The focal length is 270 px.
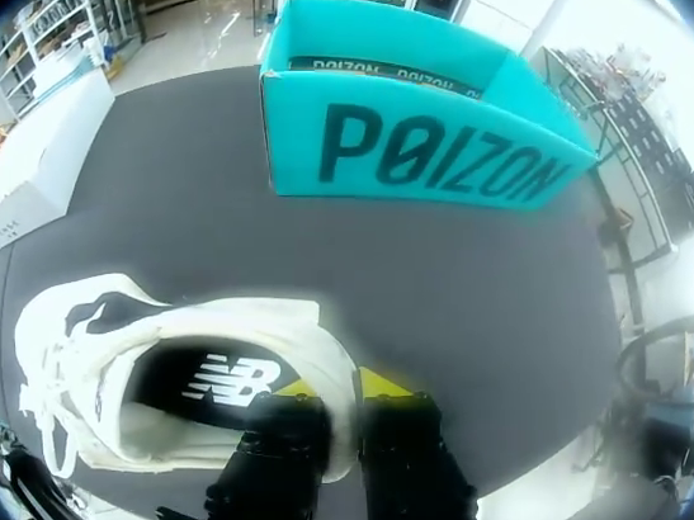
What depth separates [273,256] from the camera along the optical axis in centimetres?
26.6

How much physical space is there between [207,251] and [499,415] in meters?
0.382

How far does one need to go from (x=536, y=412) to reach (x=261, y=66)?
478 mm

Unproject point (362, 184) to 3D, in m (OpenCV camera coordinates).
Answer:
(0.016, -0.083, 0.285)

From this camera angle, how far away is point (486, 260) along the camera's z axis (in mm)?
308

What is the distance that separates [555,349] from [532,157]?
26.3 centimetres

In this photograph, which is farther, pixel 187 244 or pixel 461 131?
pixel 187 244

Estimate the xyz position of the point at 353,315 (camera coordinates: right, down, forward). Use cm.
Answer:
(0.6, 5.4, 25.9)

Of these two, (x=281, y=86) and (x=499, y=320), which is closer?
(x=281, y=86)

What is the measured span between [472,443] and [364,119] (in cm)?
34.7

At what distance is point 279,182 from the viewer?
268 mm

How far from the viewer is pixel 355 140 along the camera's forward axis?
0.221 meters

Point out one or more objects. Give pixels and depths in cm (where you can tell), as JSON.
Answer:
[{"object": "sneaker", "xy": [166, 383]}, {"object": "teal shoebox", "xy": [419, 141], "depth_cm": 22.4}]

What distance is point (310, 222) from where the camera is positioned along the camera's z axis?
286 millimetres

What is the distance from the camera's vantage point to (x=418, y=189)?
298 millimetres

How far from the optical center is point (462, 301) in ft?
0.927

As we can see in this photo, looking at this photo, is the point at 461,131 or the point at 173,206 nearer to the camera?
the point at 461,131

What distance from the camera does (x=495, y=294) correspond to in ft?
0.962
